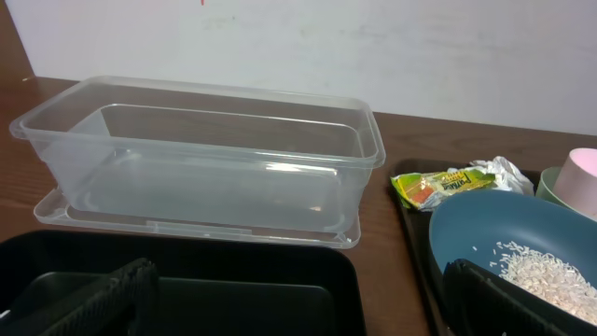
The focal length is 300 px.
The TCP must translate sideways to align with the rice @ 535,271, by twenty-three centimetres to the right.
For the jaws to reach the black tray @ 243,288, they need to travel five centimetres to the left, thirteen centimetres down and twelve centimetres forward.
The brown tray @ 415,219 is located twenty-eight centimetres from the end effector's fingertips.
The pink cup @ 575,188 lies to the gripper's right.
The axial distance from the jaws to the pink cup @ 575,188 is twenty centimetres.
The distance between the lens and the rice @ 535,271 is twenty-nine centimetres.
